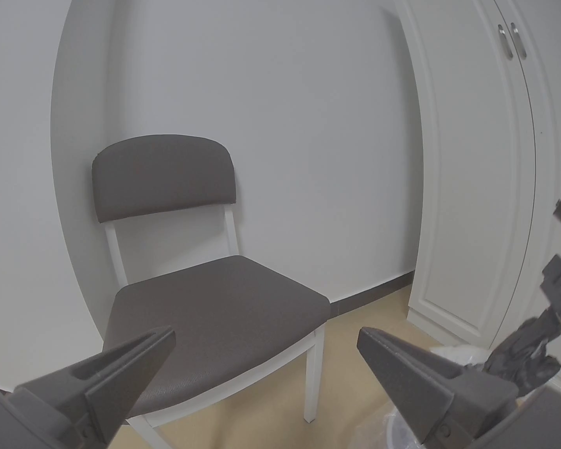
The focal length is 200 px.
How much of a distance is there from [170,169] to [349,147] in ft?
2.188

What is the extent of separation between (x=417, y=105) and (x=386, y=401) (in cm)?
133.9

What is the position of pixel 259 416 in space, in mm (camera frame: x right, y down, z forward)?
(-51, 576, 454)

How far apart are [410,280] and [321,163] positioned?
3.159 feet

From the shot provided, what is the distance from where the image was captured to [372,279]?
0.976 metres

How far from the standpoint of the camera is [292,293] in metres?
0.382

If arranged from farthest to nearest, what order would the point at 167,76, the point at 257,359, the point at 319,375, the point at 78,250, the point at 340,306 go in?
the point at 340,306, the point at 167,76, the point at 319,375, the point at 78,250, the point at 257,359

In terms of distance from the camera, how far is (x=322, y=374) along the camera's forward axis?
60.8 centimetres

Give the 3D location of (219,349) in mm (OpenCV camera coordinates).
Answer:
(-82, 172, 240)

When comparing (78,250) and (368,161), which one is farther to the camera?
(368,161)

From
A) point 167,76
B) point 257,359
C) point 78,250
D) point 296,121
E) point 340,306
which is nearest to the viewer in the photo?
point 257,359

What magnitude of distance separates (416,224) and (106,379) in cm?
130.5

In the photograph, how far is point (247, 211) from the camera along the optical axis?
0.673 meters

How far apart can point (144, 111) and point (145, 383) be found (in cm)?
69.5

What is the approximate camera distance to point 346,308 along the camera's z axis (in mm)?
942

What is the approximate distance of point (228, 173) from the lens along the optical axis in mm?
567

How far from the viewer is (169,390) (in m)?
0.171

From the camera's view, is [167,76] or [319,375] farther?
[167,76]

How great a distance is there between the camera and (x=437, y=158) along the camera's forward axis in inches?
23.80

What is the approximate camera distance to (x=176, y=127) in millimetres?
538

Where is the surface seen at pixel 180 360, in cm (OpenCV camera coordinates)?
(-13.1, 18.1, 21.5)

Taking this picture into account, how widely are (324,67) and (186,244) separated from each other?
83.8 centimetres

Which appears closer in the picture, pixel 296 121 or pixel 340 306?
pixel 296 121
